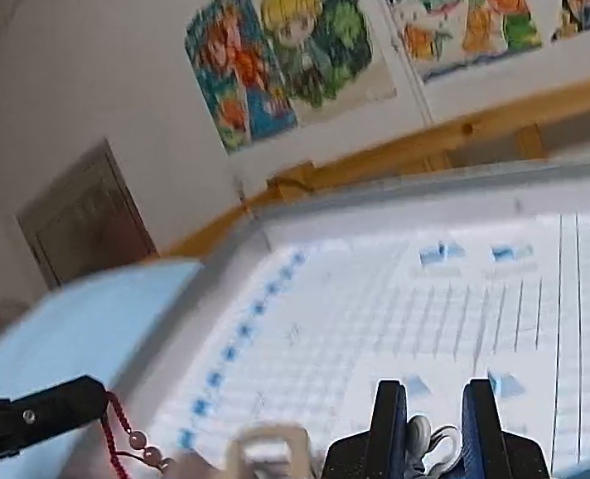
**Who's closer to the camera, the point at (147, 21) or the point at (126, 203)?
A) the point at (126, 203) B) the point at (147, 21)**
B

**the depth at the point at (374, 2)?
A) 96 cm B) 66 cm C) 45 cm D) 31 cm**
A

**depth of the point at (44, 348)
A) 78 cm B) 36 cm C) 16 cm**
B

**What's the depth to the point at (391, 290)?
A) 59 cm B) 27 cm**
B

